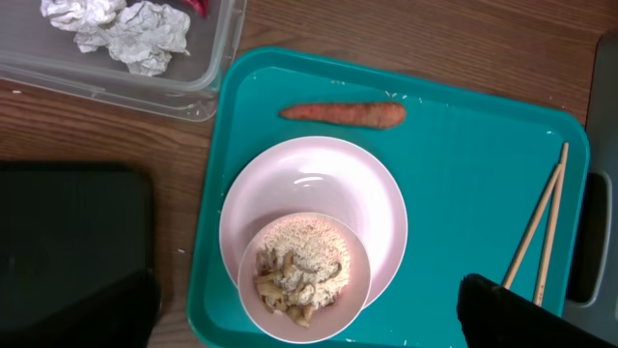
1. Would the carrot survive a crop that discards everything to the left of the gripper?
yes
2. If this photo were flipped vertically, would the carrot appear on the left or right side of the gripper?
right
